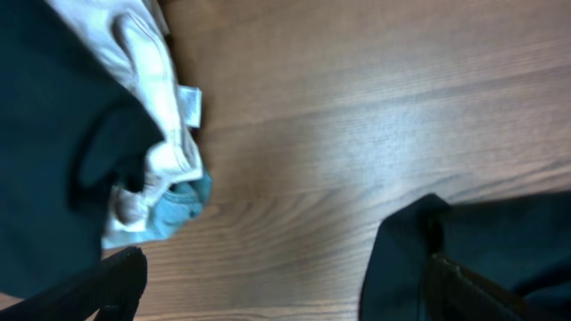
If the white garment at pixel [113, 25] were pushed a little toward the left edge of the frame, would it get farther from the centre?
Yes
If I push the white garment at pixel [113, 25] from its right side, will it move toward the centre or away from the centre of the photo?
Away from the centre
